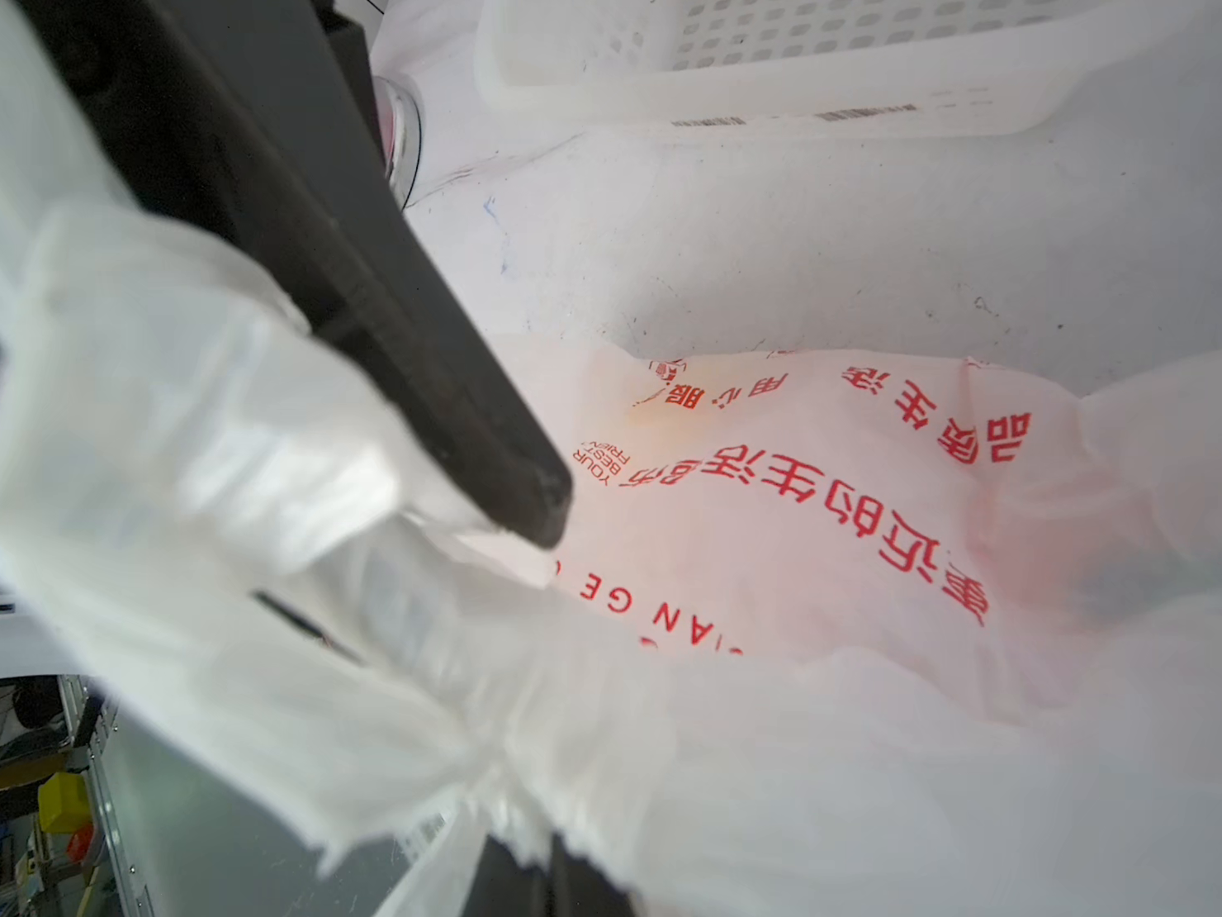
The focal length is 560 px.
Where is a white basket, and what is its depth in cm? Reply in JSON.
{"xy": [579, 41], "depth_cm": 30.3}
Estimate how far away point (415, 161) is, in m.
0.481
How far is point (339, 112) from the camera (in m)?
0.064
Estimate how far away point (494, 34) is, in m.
0.276
